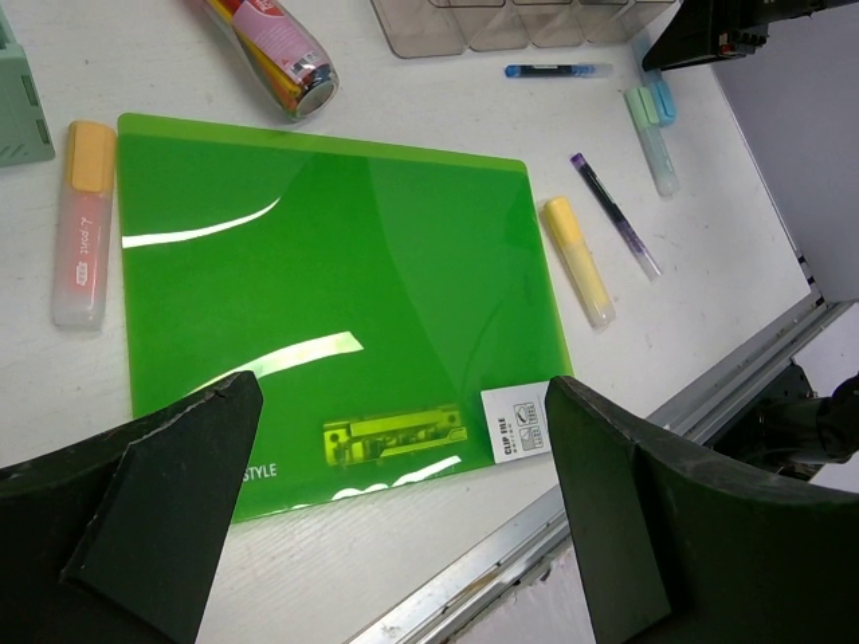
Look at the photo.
Sweeping across the picture rightward, which of the orange highlighter near x=83, y=222 or the green folder gets touched first?
Answer:
The orange highlighter.
If the green folder started tipping sideways toward the orange highlighter near x=83, y=222, which side of the green folder, right or left as the camera sees it, would need a brace?
Answer:
Left.
If I flick the yellow highlighter near x=580, y=262 sideways toward whichever left-or-right border of the image is farthest, does it go right or left?
Answer:
Left.
